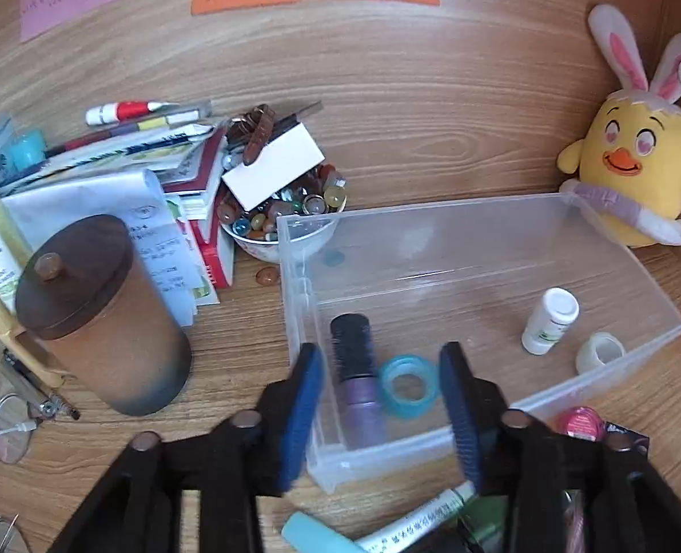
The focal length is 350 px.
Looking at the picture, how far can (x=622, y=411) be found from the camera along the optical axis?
0.19 meters

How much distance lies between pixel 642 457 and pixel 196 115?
11.74 inches

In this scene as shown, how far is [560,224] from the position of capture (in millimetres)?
279

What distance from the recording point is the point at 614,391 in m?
0.20

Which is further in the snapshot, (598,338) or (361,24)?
(361,24)

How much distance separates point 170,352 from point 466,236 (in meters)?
0.24

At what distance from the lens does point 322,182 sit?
0.951 ft

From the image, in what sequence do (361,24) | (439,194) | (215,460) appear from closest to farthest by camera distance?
1. (215,460)
2. (361,24)
3. (439,194)

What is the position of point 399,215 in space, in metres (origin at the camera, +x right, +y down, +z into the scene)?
(0.041, -0.043, 0.242)

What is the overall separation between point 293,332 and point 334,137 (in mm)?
215

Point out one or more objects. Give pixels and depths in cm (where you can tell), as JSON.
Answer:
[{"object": "white tape roll", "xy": [601, 353], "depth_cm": 20.7}, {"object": "clear plastic bin", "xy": [662, 309]}, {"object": "yellow plush chick", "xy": [642, 175], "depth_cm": 23.9}, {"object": "blue tape ring", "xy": [409, 387]}, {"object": "marker", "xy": [417, 521], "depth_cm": 15.5}, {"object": "bead bowl", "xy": [255, 243], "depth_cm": 25.9}]

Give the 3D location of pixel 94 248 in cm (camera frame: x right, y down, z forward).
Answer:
(-14.0, -1.4, 16.3)

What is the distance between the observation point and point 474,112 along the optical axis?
1.033 feet

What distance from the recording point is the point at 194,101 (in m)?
0.26

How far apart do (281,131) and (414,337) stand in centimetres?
18.1

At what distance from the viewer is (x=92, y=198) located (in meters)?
0.17

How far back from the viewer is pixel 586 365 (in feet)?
0.68
